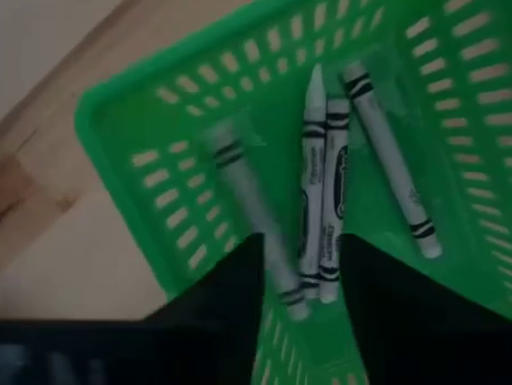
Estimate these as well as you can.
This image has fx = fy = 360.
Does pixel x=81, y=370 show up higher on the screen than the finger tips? no
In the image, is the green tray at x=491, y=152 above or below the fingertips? above
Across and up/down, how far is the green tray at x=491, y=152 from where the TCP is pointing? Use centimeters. right 6.1 cm; up 2.7 cm
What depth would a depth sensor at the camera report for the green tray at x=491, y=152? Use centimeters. about 11.6 cm
